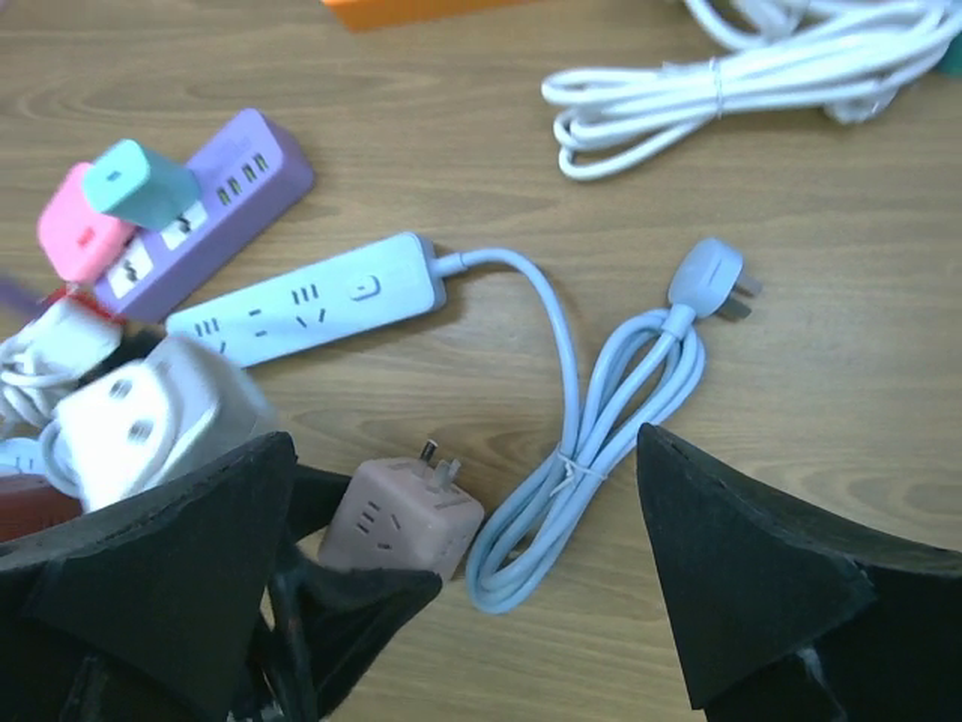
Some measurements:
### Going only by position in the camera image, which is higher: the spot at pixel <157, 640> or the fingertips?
The fingertips

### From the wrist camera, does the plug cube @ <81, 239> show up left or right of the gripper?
Left

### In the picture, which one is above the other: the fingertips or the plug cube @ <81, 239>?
The plug cube @ <81, 239>

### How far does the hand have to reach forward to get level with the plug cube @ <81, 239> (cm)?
20.8 cm

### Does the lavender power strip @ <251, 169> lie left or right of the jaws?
Left

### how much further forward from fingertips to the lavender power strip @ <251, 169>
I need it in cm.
23.0 cm

